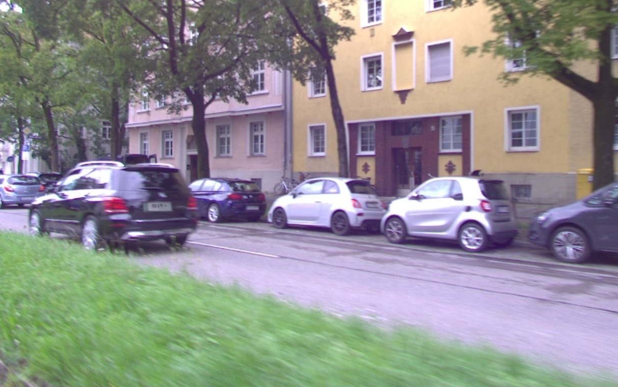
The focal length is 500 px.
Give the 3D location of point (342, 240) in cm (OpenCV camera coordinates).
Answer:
(81, 108, 1200)

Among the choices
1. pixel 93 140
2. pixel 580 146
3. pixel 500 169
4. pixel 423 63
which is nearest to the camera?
pixel 580 146

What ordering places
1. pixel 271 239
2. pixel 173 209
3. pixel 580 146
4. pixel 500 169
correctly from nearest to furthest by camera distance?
1. pixel 173 209
2. pixel 271 239
3. pixel 580 146
4. pixel 500 169

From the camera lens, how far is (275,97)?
2862 centimetres

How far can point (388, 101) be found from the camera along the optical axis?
23.1 meters

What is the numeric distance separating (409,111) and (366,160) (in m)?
3.34

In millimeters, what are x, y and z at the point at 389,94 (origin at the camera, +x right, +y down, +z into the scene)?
(3768, -4502, 23096)

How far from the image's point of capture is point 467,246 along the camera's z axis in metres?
10.6

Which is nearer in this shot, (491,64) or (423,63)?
(491,64)

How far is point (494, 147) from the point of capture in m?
19.5

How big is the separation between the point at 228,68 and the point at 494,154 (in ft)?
38.6

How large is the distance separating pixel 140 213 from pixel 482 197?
6471mm

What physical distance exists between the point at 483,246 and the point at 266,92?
2127 cm

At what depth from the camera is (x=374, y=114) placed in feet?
77.8

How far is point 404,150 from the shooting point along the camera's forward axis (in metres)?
23.4

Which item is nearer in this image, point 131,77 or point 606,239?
point 606,239

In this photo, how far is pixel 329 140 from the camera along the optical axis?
25793 mm

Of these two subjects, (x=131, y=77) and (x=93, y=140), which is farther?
(x=93, y=140)

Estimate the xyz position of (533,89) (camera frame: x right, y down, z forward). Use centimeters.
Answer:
(852, -384, 1833)

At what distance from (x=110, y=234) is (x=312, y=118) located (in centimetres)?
1893

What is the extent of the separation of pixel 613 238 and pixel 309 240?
21.3ft

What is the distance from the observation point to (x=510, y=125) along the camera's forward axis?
19203 mm

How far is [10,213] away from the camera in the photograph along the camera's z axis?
837 inches
